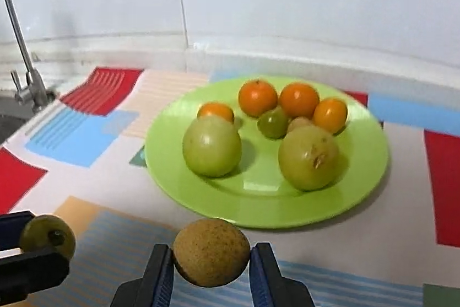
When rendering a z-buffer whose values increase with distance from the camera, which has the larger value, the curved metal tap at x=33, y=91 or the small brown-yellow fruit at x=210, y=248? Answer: The curved metal tap.
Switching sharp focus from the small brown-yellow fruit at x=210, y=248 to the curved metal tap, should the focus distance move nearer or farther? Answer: Farther.
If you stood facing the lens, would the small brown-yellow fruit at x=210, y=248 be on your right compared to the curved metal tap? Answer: No.
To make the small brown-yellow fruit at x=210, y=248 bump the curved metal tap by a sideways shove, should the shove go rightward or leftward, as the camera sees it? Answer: Leftward.
